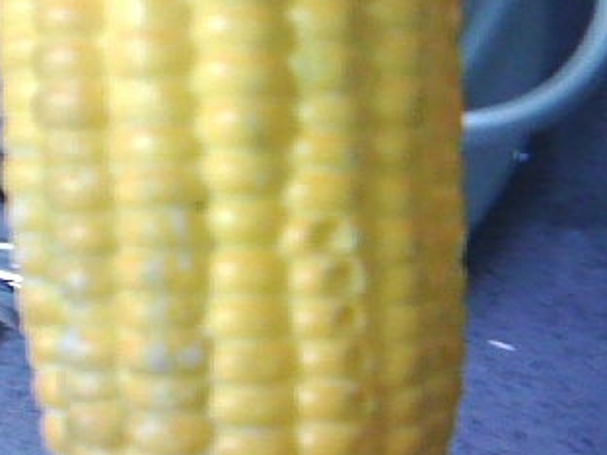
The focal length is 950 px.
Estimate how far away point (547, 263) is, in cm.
34.6
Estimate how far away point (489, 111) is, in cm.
23.8
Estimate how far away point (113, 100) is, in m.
0.073
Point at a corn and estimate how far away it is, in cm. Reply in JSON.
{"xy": [228, 0], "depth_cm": 7.0}
